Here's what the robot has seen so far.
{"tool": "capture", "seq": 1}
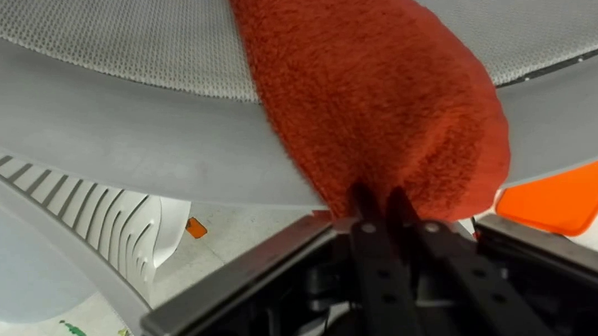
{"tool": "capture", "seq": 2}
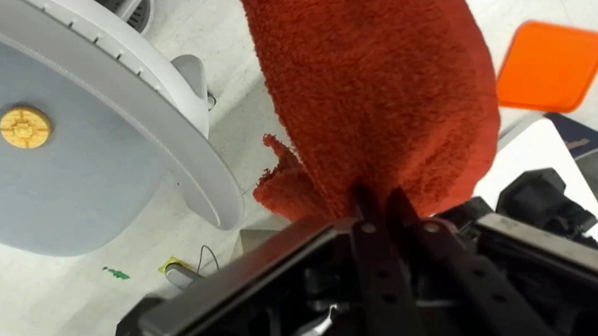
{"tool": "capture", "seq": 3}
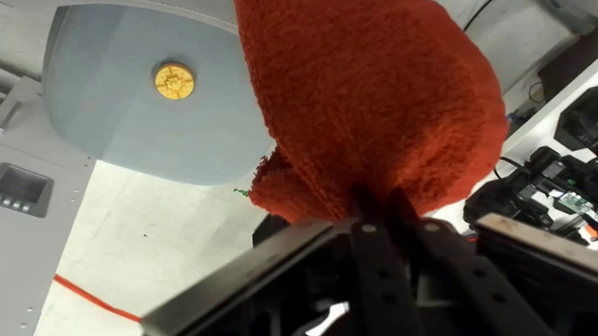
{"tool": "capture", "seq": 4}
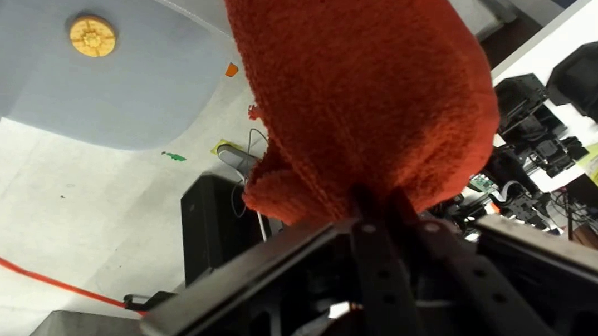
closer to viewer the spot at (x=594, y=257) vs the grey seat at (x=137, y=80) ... The spot at (x=594, y=257).
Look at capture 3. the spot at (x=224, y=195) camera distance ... 1620 mm.
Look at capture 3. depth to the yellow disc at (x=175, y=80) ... 800 mm.
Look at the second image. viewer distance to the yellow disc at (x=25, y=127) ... 706 mm.
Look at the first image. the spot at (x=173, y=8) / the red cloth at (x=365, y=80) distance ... 102 mm.
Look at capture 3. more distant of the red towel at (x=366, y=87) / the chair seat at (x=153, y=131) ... The chair seat.
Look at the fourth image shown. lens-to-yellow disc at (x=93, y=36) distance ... 734 mm.
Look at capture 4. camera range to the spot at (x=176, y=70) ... 820 mm.
